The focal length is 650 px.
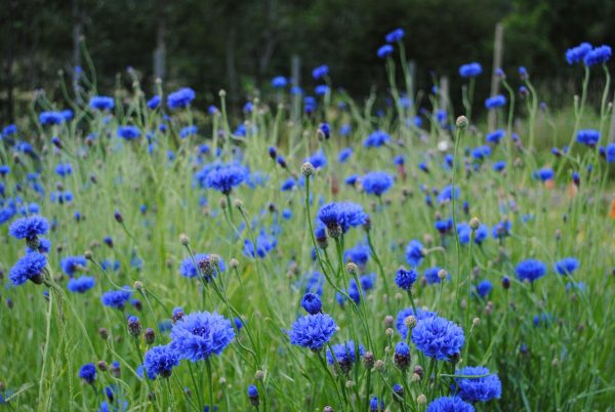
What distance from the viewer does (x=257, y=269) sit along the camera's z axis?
1.53m

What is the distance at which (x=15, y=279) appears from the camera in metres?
1.40

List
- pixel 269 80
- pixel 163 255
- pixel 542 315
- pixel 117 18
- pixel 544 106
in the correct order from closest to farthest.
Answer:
pixel 542 315, pixel 163 255, pixel 544 106, pixel 117 18, pixel 269 80

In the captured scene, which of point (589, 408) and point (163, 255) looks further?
point (163, 255)

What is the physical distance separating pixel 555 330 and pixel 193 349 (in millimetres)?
1188

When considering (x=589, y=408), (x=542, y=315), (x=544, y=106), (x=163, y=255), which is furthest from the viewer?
(x=544, y=106)

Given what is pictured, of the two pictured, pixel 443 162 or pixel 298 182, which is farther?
pixel 443 162

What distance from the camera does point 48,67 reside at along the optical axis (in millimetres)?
8141

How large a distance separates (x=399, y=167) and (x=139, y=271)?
1.56 meters

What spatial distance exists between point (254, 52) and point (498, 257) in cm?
1352

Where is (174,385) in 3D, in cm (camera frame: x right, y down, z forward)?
(-35, 47, 171)

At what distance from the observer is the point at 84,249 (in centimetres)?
253

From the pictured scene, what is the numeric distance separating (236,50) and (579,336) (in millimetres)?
13955

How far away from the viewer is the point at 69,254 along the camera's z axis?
229 centimetres

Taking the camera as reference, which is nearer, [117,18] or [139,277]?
[139,277]

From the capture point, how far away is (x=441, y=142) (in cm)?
328

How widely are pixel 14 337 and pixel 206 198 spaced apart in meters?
1.20

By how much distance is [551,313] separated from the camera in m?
2.06

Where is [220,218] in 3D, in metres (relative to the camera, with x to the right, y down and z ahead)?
(-0.35, 0.05, 2.59)

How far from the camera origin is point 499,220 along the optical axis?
2688mm

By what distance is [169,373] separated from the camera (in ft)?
3.98

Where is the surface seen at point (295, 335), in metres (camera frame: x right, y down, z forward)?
(-0.02, 0.23, 1.17)

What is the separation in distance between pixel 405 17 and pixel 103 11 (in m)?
7.30
